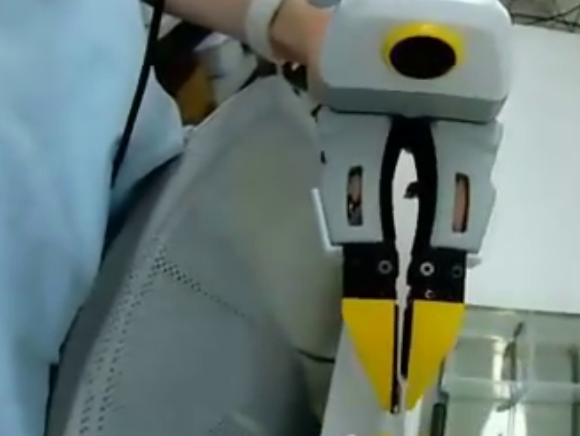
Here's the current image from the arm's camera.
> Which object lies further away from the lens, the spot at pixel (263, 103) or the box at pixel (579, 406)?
the spot at pixel (263, 103)
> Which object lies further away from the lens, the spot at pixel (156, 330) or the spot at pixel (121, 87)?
the spot at pixel (156, 330)
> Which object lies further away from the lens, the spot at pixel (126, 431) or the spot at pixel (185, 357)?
the spot at pixel (185, 357)
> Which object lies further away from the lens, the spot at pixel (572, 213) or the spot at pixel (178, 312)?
the spot at pixel (572, 213)
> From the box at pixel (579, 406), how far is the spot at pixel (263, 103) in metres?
0.331 m
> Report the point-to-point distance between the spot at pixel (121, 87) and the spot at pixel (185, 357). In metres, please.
0.173 m
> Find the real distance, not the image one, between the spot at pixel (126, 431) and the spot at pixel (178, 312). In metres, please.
0.086 m
